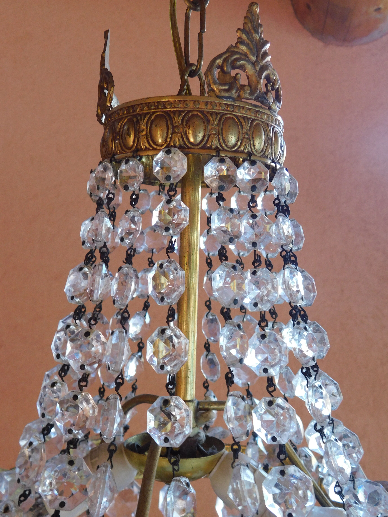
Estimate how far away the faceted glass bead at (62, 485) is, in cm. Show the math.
Edges: (65, 454), (65, 510)
Actual size ≈ 2.2 cm
Apparent size = 510 - 454 = 56 px
Focal length ≈ 540 px
Depth = focal length * actual size / apparent size = 540 * 2.2 / 56 = 21.2 cm
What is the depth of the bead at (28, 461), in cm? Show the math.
Edges: (38, 437), (23, 484)
Actual size ≈ 2.1 cm
Apparent size = sqrt((38 - 23)^2 + (484 - 437)^2) = 49 px
Depth = focal length * actual size / apparent size = 540 * 2.1 / 49 = 23.1 cm
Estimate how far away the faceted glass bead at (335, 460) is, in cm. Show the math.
Edges: (324, 442), (348, 479)
Actual size ≈ 1.9 cm
Apparent size = sqrt((348 - 324)^2 + (479 - 442)^2) = 44 px
Depth = focal length * actual size / apparent size = 540 * 1.9 / 44 = 23.3 cm
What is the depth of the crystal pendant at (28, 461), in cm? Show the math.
Edges: (38, 437), (23, 483)
Actual size ≈ 2.1 cm
Apparent size = sqrt((38 - 23)^2 + (483 - 437)^2) = 48 px
Depth = focal length * actual size / apparent size = 540 * 2.1 / 48 = 23.6 cm
